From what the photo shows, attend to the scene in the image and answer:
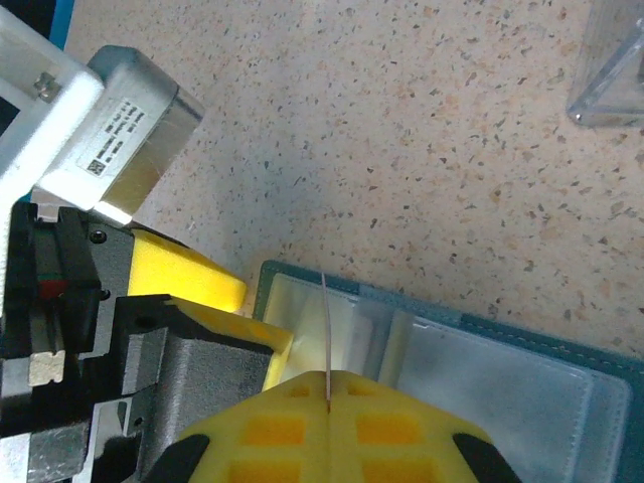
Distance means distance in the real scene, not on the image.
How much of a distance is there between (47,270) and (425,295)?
120 mm

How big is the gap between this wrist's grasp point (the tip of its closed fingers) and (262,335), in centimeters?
5.4

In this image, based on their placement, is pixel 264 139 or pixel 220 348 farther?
pixel 264 139

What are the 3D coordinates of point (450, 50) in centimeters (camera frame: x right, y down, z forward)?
(4.6, -7.1, 14.3)

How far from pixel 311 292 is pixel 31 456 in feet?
0.355

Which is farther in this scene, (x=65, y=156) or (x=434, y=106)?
(x=434, y=106)

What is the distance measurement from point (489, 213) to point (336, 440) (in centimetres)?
9.6

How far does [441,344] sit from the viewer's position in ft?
0.446

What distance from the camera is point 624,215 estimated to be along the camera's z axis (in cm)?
10.7

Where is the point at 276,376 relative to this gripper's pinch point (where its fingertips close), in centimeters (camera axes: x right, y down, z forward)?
(-1.8, 1.0, 4.2)

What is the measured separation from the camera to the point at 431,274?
14.1 centimetres

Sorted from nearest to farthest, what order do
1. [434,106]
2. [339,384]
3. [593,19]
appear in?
[339,384] < [593,19] < [434,106]

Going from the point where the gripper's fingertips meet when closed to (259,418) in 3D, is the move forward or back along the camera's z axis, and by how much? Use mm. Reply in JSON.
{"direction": "back", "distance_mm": 23}

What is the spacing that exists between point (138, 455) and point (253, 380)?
0.131 feet

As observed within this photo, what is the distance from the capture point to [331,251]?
0.559ft

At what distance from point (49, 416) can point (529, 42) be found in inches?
6.88

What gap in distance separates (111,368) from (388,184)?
0.373ft

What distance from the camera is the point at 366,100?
0.165 metres

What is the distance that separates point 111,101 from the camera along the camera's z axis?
0.088 meters

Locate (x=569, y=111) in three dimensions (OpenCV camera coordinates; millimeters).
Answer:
(74, -40, 117)

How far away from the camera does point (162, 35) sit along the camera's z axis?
0.936ft

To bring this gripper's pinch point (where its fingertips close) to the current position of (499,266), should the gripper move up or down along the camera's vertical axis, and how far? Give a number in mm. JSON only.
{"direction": "up", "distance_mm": 28}

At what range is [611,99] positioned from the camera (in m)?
0.107

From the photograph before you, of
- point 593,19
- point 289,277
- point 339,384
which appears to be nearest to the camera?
point 339,384

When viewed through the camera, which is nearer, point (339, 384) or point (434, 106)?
point (339, 384)

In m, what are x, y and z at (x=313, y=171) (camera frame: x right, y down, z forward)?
(-0.005, -0.034, 0.181)

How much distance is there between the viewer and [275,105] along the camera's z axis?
20.1 centimetres
